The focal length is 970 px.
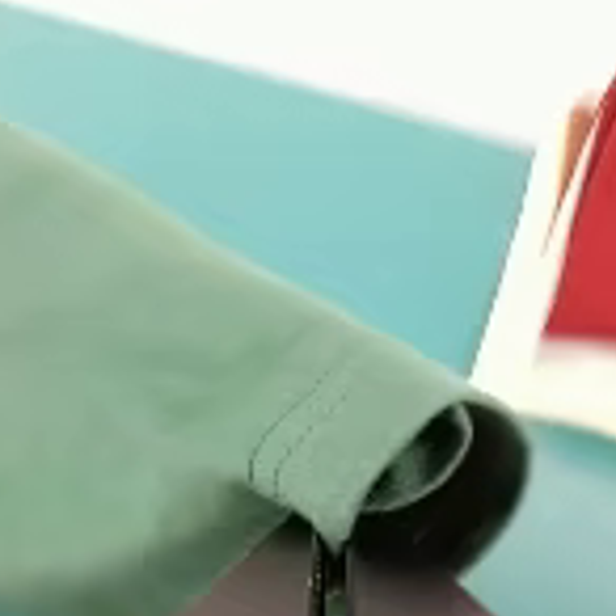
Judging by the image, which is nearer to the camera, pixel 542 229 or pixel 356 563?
pixel 356 563

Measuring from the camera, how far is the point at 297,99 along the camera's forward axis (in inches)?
41.40

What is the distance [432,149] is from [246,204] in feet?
0.66

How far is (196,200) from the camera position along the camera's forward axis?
3.098 feet

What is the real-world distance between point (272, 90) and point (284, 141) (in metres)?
0.09

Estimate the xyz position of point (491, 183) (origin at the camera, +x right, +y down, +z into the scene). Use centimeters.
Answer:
(17.9, -12.1, 96.0)

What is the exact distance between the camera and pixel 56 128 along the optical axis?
1021 mm

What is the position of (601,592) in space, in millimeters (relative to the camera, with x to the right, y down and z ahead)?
(204, 198, 666)

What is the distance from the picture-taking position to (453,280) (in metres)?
0.87

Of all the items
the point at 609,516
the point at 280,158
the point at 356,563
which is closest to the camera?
the point at 356,563

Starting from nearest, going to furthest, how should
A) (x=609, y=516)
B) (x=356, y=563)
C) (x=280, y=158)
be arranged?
(x=356, y=563), (x=609, y=516), (x=280, y=158)

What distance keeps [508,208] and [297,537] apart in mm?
825

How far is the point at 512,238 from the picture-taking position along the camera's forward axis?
35.75 inches

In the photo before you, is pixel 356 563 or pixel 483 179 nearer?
pixel 356 563

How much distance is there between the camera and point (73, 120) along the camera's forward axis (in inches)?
40.51

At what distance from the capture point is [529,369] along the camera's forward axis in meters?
0.79

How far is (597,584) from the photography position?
26.37 inches

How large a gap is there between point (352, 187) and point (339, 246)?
0.08 metres

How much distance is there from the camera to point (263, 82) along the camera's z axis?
1070 millimetres

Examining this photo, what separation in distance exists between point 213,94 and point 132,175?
14.9 centimetres

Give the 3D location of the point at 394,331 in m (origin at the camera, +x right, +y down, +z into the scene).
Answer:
(0.074, 0.020, 0.833)

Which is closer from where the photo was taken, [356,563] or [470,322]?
[356,563]

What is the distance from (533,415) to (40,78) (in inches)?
26.14
